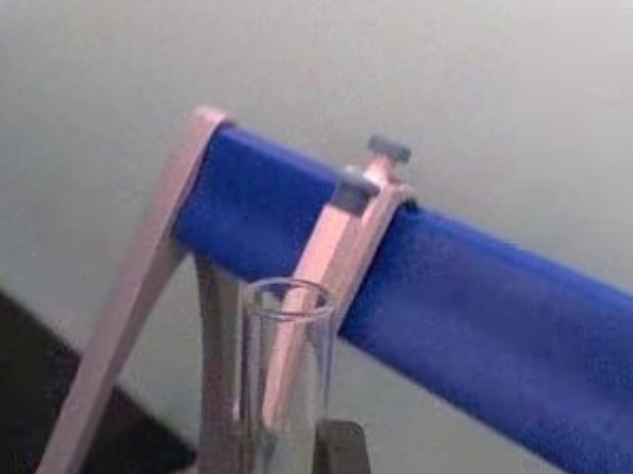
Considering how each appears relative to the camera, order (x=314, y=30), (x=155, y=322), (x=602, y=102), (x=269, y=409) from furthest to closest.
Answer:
(x=155, y=322) > (x=314, y=30) > (x=602, y=102) > (x=269, y=409)

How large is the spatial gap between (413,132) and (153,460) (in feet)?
1.00

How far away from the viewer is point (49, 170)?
73.4 centimetres

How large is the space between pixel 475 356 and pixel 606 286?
0.06m

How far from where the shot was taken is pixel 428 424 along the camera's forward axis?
0.50 meters

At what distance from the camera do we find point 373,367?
0.52 meters

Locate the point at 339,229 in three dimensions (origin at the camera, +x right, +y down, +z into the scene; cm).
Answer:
(0.9, -0.3, 35.1)

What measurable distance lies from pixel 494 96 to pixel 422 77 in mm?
47

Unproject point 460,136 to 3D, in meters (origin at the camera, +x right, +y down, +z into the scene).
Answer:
(0.080, -0.057, 0.473)

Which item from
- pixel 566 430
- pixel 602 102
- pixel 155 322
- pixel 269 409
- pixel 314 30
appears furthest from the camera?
pixel 155 322

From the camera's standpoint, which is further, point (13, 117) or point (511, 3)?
point (13, 117)

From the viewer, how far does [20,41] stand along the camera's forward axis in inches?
29.42

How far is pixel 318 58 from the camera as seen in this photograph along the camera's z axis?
531mm

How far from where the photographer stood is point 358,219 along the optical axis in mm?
352

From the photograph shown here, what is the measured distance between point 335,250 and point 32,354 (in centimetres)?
43.5

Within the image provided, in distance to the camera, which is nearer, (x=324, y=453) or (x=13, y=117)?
(x=324, y=453)

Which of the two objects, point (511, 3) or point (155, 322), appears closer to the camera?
point (511, 3)

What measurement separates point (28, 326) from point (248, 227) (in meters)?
0.40

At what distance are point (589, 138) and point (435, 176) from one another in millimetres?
91

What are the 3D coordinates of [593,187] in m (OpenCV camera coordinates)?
(0.138, -0.025, 0.428)

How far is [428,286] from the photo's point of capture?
358mm

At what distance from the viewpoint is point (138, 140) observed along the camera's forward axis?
0.65 m

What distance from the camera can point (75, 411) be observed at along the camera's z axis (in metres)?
0.46
